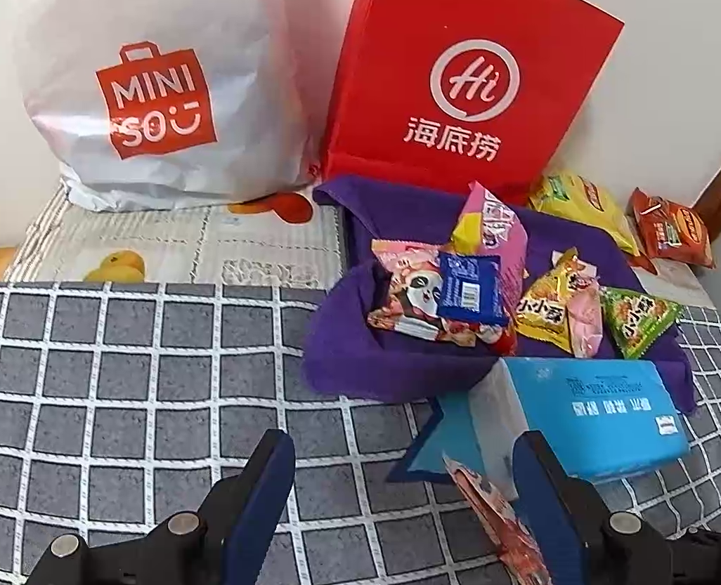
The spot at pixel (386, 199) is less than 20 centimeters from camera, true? No
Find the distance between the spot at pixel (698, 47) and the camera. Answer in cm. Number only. 38.9
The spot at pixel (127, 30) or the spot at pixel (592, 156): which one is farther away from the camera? spot at pixel (592, 156)
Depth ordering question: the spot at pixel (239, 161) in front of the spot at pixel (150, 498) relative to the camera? No
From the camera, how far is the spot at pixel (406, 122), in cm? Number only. 38.3
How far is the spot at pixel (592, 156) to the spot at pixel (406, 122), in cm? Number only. 33.4
